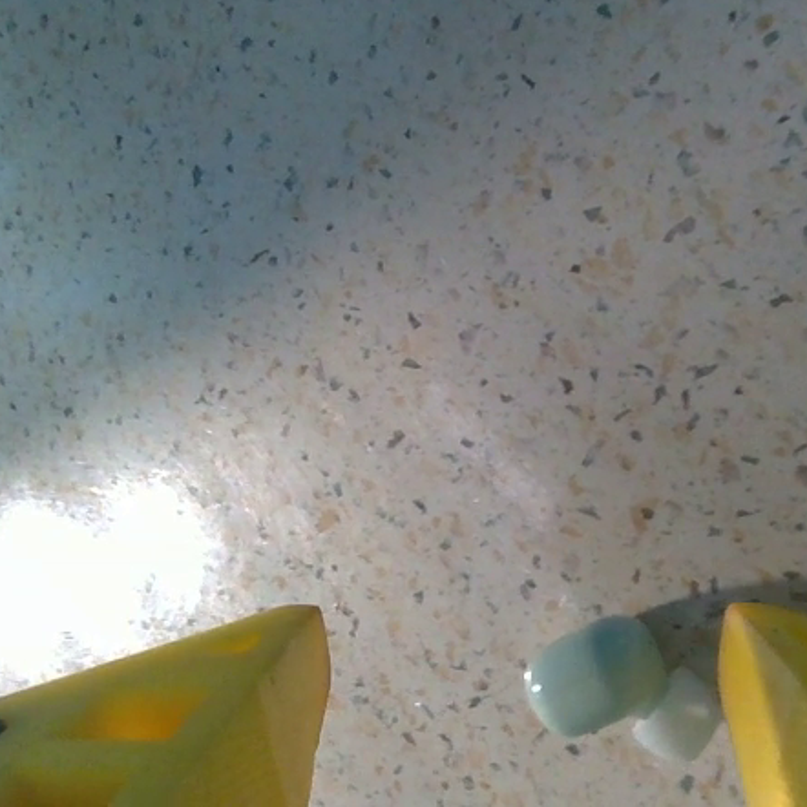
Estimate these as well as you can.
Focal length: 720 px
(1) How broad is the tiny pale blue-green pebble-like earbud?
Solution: approx. 1.4 cm
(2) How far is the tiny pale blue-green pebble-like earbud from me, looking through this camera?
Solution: approx. 10.9 cm
